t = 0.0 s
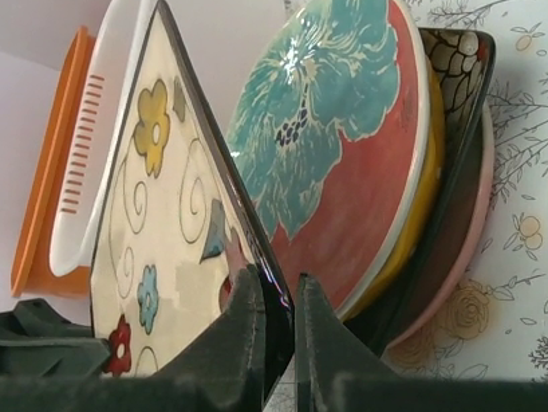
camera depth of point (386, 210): 0.237 m
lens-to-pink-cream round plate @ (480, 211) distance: 0.251 m
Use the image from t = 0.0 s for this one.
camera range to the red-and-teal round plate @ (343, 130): 0.302 m
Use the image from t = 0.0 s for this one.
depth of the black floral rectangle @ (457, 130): 0.255 m
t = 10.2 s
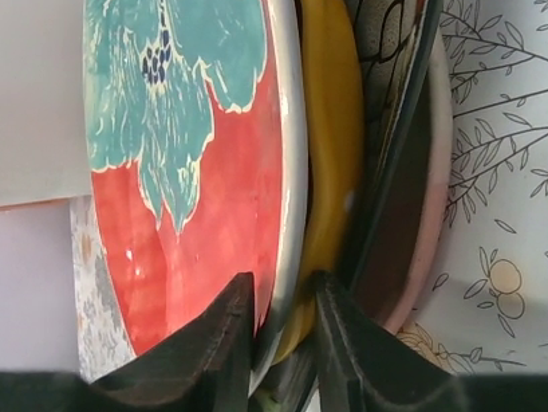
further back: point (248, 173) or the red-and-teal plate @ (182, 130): The red-and-teal plate @ (182, 130)
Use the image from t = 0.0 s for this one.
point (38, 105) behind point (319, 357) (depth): 0.883 m
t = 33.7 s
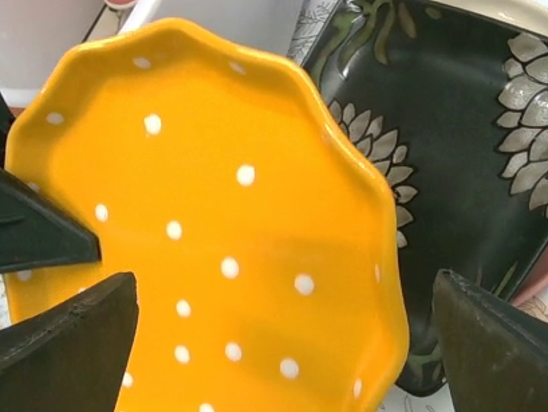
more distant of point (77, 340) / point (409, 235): Point (409, 235)
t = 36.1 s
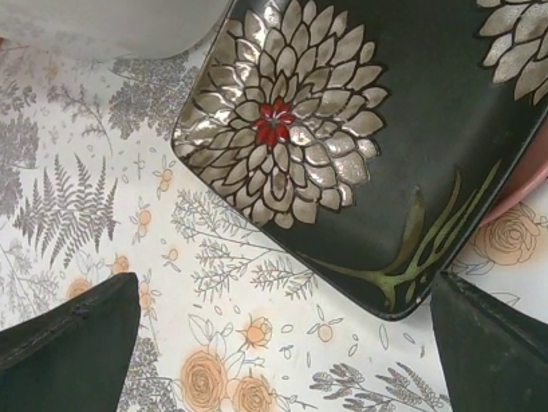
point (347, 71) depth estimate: 0.281 m
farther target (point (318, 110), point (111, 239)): Point (111, 239)
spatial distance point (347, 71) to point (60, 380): 0.225 m
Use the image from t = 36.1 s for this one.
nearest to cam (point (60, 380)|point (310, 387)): Point (60, 380)
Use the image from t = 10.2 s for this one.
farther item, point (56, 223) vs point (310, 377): Point (56, 223)
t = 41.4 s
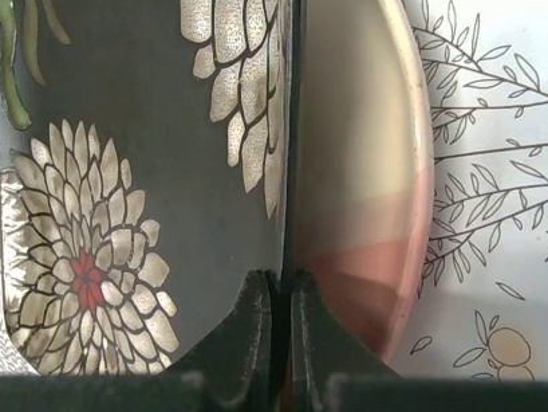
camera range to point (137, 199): 0.207 m
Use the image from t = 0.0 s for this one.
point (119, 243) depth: 0.306 m
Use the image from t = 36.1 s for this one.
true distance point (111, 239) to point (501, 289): 0.291 m
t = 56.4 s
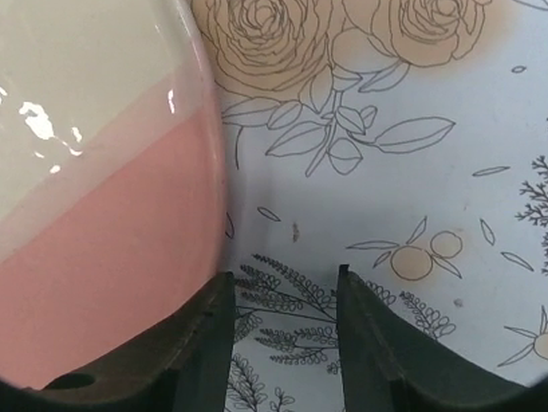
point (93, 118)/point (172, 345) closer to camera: Point (172, 345)
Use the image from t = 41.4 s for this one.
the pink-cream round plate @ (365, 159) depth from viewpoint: 0.135 m
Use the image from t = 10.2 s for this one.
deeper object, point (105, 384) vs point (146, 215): Point (146, 215)
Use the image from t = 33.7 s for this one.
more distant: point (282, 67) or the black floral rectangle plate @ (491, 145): The black floral rectangle plate @ (491, 145)
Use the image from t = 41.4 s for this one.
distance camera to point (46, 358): 0.252 m
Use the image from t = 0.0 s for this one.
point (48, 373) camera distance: 0.325 m
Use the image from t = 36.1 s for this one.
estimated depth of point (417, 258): 0.234 m
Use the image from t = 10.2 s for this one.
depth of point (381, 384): 0.071 m
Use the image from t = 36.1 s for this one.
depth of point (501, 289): 0.235 m
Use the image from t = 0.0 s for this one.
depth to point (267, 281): 0.136 m
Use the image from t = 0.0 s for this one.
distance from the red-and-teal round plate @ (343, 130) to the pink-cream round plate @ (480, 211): 0.091 m
